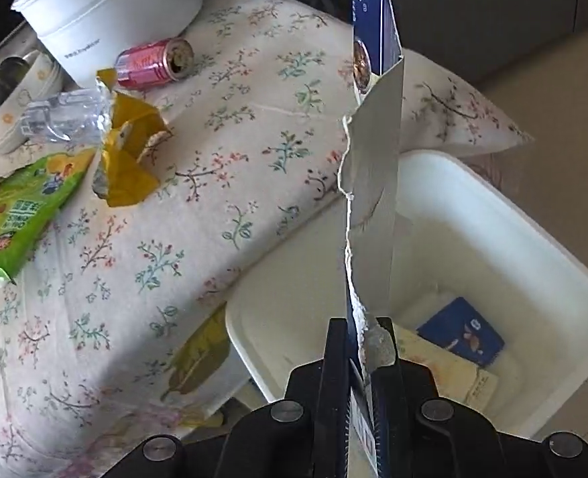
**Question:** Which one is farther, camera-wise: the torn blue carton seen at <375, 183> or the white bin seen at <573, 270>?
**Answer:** white bin

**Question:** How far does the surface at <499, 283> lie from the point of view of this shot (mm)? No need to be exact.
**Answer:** 350

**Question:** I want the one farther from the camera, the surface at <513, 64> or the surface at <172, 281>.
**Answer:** surface at <513, 64>

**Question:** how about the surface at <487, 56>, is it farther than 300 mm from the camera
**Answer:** Yes.

